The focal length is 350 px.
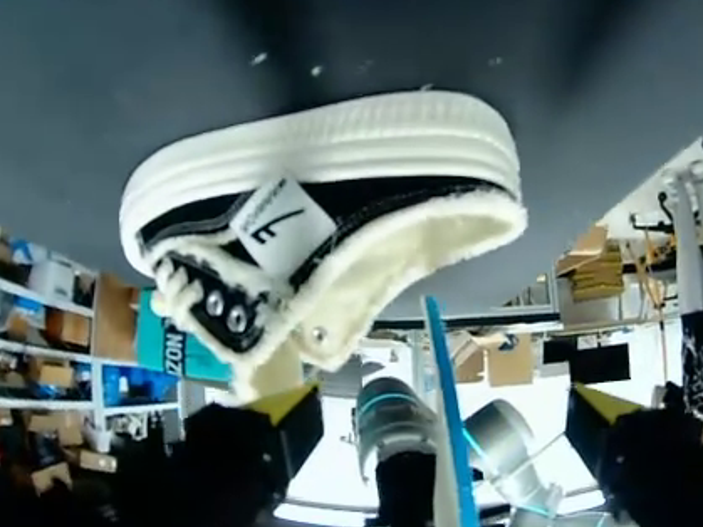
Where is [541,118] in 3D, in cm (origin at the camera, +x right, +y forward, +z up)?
(8.1, 13.0, 6.6)

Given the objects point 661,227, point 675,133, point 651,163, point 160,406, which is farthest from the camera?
point 160,406

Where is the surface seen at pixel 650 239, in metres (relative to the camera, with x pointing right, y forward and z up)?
(2.326, 2.039, 0.189)

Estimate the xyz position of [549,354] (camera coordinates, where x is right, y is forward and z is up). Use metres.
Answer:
(1.771, 2.775, -0.866)

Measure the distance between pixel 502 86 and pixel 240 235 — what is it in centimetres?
12.0

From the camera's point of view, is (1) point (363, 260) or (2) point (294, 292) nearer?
(2) point (294, 292)

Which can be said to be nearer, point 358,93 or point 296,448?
point 296,448

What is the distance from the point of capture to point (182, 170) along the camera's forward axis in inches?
6.32

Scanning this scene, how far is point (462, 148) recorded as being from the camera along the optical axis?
120 mm

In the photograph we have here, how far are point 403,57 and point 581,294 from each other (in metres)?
3.20

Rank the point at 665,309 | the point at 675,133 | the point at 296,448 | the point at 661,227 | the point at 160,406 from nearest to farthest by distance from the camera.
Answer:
the point at 296,448 < the point at 675,133 < the point at 661,227 < the point at 665,309 < the point at 160,406

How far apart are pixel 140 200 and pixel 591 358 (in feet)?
11.11

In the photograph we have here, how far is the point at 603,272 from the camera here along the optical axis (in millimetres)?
2405

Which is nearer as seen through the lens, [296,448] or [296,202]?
[296,448]

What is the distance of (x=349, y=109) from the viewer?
0.13 m

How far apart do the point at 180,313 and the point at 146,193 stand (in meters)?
0.07

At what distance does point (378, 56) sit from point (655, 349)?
3.56 metres

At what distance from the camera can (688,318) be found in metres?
1.05

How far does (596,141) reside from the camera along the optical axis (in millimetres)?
138

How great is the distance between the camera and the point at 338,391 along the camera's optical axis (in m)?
3.18

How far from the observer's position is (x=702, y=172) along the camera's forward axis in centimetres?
111.2

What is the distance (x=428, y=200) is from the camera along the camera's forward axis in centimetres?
12.0

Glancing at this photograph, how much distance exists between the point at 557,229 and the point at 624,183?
0.09m
